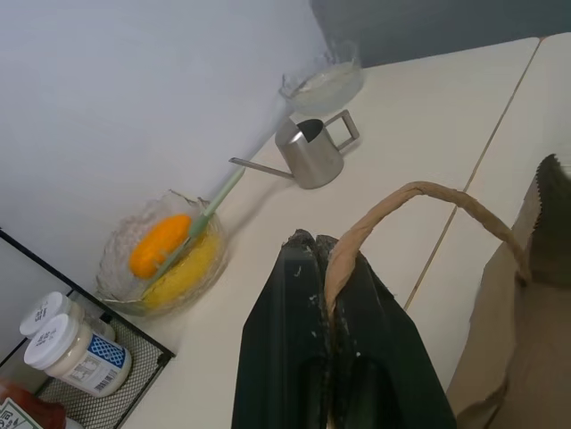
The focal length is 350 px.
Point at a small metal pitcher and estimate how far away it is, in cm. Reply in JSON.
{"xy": [314, 160], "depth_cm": 47.4}
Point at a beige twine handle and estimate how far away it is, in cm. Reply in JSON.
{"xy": [343, 254], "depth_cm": 7.1}
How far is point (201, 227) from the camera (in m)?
0.455
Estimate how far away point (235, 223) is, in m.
0.540
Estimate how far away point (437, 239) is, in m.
0.336
